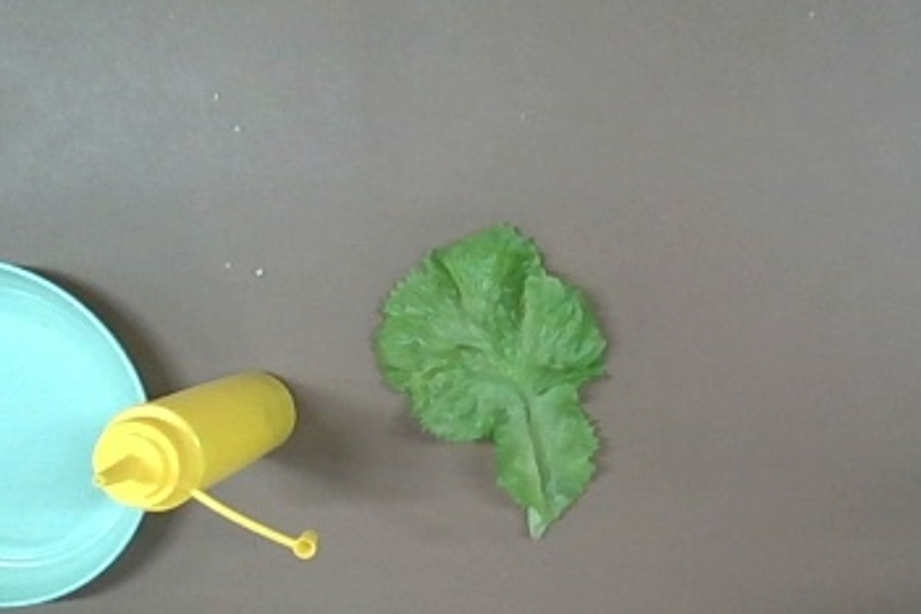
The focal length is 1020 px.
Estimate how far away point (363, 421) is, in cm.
57.8
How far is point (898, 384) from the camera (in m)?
0.564
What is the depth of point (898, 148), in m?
0.540
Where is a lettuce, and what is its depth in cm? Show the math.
Pixel: (499, 366)
Opposite edges: (412, 269), (598, 455)
Size in pixels = √((598 - 412)² + (455 - 269)²) = 263 px
Actual size ≈ 14.5 cm
Distance from the camera = focal length · actual size / size in pixels = 1020 · 14.5 / 263 = 56.2 cm
